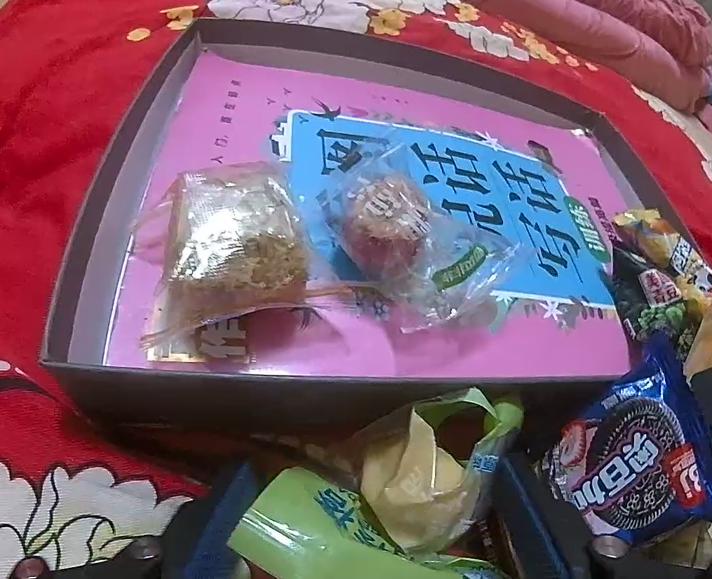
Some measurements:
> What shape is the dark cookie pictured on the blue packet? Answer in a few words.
Round, like a disc
> Give me the depth of the green wrapped snack at pixel <384, 562>. Use cm.
From the viewpoint of this photo, the green wrapped snack at pixel <384, 562> is 8.6 cm away.
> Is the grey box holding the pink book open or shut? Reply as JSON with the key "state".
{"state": "open"}
> Work out how far the blue cookie packet at pixel <644, 478> is from the camera's viewpoint. Use cm.
The blue cookie packet at pixel <644, 478> appears at a camera distance of 9.9 cm.
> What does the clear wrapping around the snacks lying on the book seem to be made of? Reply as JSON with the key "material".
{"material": "plastic"}
> Guess how far the shallow grey box at pixel <125, 127> is from the lens. Use cm.
From the lens, the shallow grey box at pixel <125, 127> is about 14.1 cm away.
